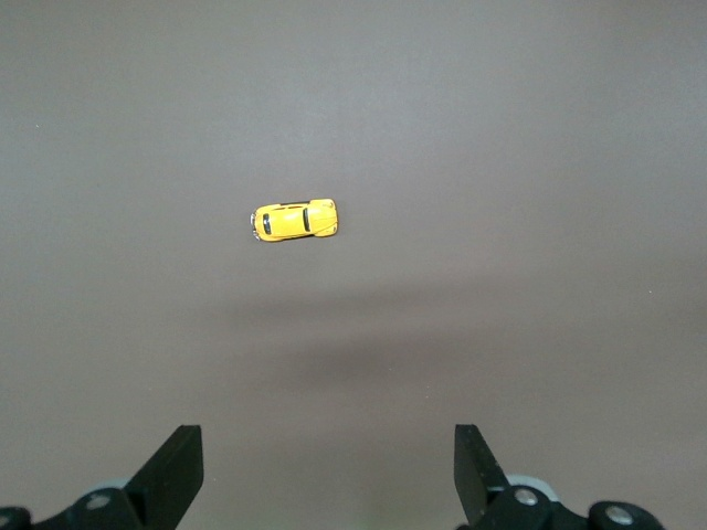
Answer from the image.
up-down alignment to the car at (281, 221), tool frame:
Up by 9 centimeters.
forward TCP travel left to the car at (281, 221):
38 centimeters.
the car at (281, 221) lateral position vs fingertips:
Left by 8 centimeters.
